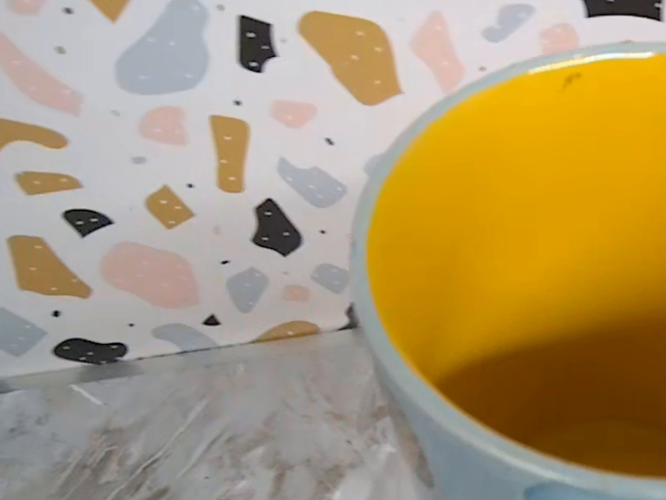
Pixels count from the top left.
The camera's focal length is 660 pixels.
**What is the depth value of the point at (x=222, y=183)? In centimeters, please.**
The point at (x=222, y=183) lies at roughly 47.1 cm from the camera.

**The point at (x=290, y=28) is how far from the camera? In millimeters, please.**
From the viewpoint of this photo, the point at (x=290, y=28) is 409 mm away.

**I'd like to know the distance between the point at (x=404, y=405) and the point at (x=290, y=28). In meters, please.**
Measured in 3D, the distance from the point at (x=404, y=405) to the point at (x=290, y=28) is 0.355 m.

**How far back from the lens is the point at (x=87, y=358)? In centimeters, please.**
The camera sees the point at (x=87, y=358) at a depth of 56.8 cm.

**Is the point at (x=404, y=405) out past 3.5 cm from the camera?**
Yes

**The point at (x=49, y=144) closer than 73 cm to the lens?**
Yes

